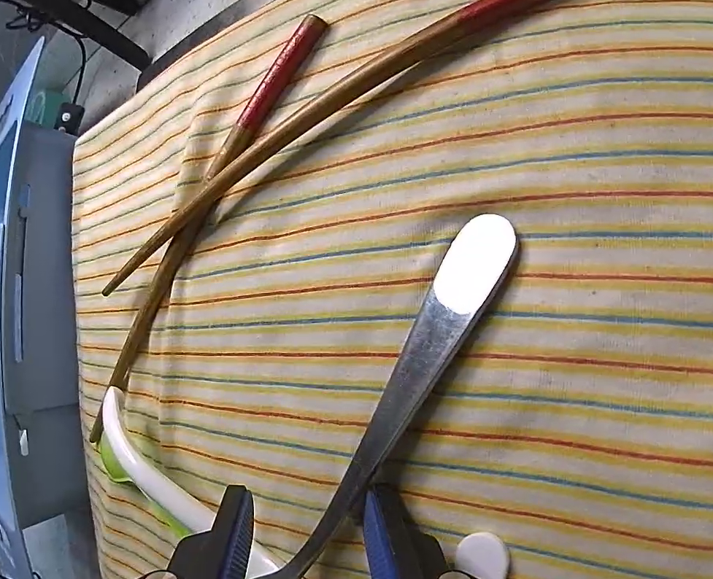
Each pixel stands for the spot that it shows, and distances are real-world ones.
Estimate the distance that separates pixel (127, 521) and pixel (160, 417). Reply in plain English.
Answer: 7.1 centimeters
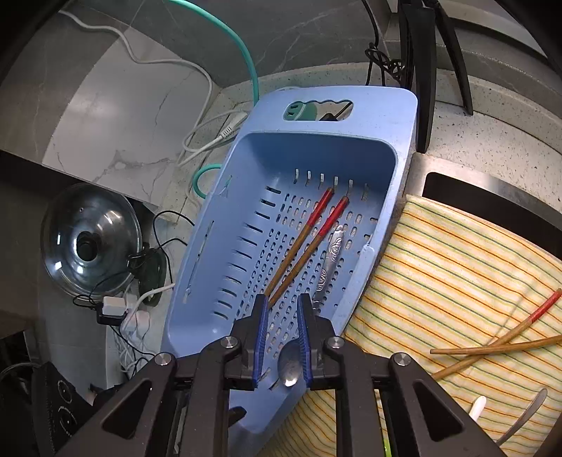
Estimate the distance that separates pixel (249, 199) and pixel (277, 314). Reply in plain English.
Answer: 13.9 centimeters
